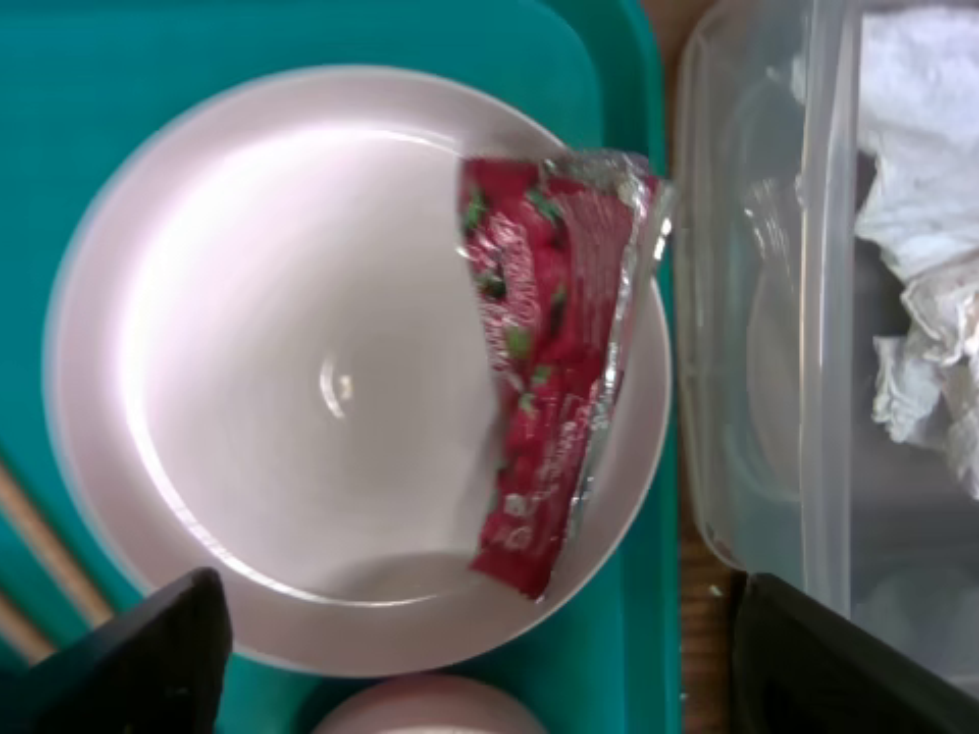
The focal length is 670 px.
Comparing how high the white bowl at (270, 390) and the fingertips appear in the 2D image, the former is higher.
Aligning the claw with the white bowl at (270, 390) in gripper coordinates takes 6.9 cm left and 2.7 cm down.
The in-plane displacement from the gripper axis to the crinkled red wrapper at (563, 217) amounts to 2.3 cm right and 3.2 cm up.
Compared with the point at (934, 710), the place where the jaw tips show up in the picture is higher.
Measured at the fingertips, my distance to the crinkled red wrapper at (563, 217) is 11.9 cm.
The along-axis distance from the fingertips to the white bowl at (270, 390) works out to 12.1 cm.
